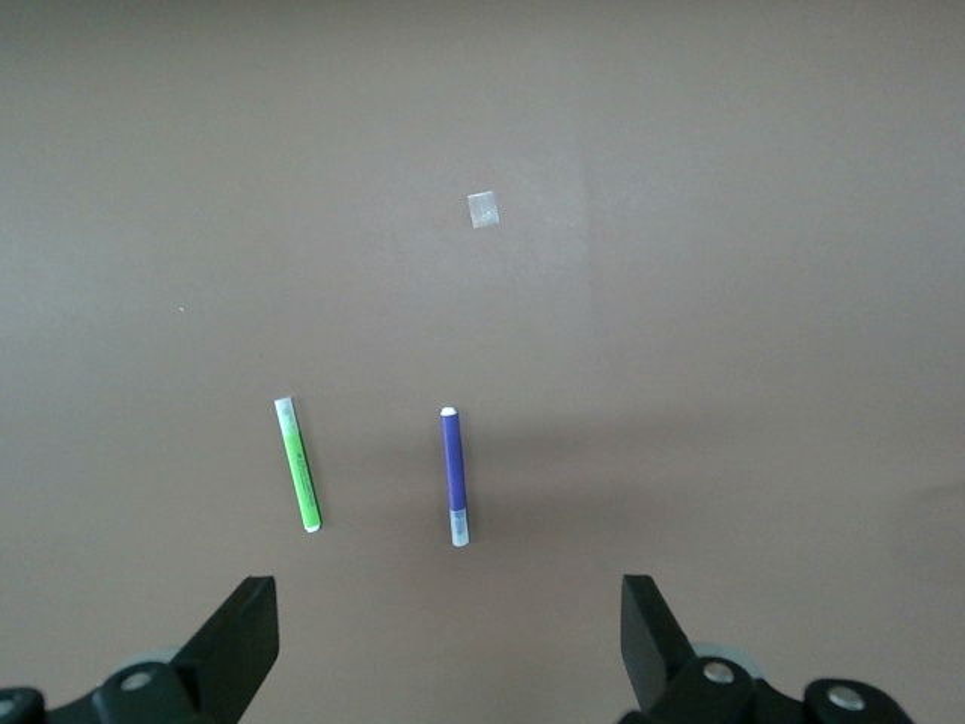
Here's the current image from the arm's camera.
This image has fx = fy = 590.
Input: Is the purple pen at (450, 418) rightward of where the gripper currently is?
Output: No.
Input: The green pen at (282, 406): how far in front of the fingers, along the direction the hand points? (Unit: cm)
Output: 39.0
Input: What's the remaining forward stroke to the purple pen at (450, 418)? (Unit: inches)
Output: 15.0
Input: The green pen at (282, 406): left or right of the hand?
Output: left
